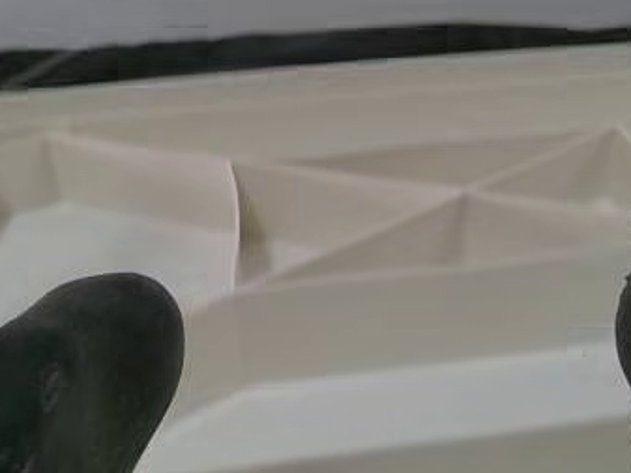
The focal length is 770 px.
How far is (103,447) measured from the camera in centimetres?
8.0

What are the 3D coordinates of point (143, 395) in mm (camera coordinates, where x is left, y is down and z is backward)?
(21, 19, -92)

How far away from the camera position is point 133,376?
0.292 feet

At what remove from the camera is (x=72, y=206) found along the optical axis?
333mm

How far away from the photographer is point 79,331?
78 millimetres

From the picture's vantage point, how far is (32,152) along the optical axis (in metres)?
0.333

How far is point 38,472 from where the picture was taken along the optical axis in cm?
6.4

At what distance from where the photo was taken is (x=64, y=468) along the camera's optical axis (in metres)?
0.069

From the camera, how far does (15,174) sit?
334mm

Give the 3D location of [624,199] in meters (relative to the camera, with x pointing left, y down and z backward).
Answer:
(-0.124, -0.015, -0.304)

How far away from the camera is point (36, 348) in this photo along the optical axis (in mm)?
73

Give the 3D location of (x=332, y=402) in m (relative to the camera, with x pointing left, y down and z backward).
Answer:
(-0.004, 0.045, -0.208)
